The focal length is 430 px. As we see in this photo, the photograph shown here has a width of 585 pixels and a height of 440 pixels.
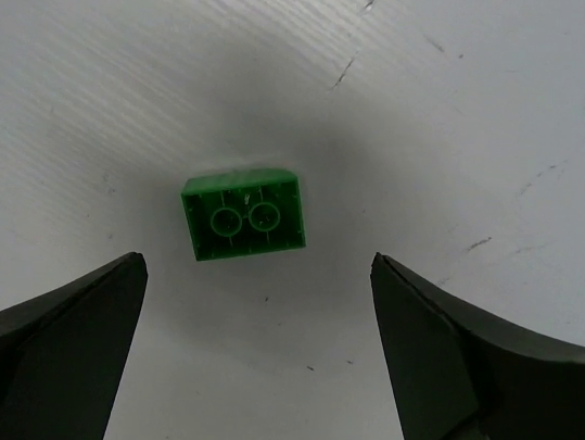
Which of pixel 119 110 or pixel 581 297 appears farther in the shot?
pixel 581 297

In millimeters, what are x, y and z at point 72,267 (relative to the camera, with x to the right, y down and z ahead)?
(-108, 23, 204)

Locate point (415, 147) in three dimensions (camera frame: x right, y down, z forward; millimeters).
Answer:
(54, -32, 191)

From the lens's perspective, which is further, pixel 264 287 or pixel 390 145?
pixel 264 287

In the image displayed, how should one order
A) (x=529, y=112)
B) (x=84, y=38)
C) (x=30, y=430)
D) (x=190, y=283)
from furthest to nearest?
(x=190, y=283) → (x=529, y=112) → (x=84, y=38) → (x=30, y=430)

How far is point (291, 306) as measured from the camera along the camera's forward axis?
0.221 metres

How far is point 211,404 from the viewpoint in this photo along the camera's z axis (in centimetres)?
24.4

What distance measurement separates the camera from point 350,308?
0.731 feet

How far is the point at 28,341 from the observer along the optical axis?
3.03 inches

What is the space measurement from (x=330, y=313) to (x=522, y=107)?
5.19 inches

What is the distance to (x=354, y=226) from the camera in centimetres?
20.4

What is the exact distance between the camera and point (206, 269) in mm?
209

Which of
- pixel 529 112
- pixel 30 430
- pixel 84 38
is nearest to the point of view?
pixel 30 430

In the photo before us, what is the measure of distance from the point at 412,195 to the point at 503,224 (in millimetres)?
49

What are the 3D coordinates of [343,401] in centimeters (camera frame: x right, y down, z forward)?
(3.0, 10.6, 24.9)

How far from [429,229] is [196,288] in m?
0.118

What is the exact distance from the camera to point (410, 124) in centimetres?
18.7

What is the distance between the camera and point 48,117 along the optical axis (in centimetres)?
17.5

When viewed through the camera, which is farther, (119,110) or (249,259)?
(249,259)

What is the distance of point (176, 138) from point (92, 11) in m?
0.058

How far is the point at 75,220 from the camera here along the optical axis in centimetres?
19.4

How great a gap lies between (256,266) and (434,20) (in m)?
0.133

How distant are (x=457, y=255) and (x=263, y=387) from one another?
12.8 centimetres
